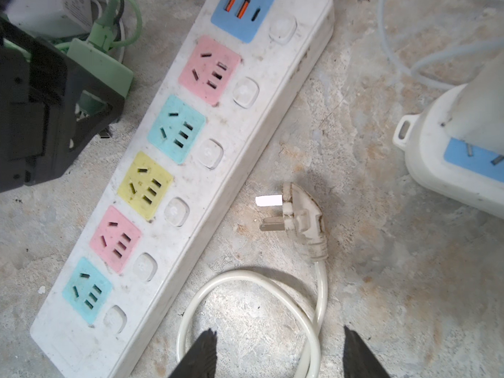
If you cut the photo vertically between the white adapter @ [48, 8] and the white power strip @ [262, 29], would the white power strip @ [262, 29] be on the right-hand piece?
Answer:
Yes.
Scanning the photo from the right edge inward, does the white adapter @ [48, 8] show up earlier than the plug @ [301, 220]?
Answer:
No.
If the image is covered over from the bottom upward, is the white adapter @ [48, 8] hidden before the plug @ [301, 220]?
Answer:
No.
